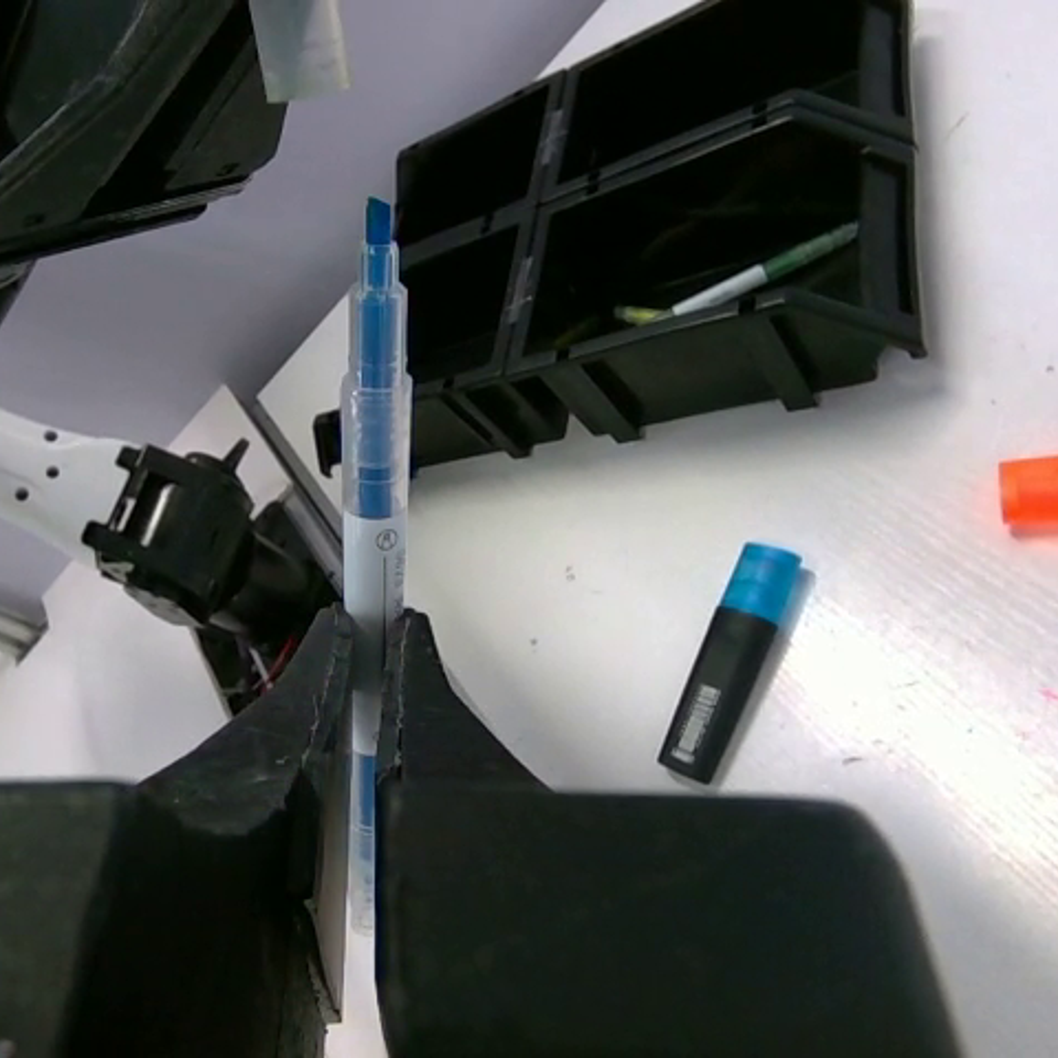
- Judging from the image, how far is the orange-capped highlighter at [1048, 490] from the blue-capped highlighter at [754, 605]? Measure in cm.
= 11.1
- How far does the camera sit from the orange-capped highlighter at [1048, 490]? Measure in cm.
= 31.0
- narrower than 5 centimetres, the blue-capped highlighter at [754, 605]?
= yes
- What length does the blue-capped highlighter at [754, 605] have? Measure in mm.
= 103
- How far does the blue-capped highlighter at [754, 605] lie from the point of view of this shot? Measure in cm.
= 36.2
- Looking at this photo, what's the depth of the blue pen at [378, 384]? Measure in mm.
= 120
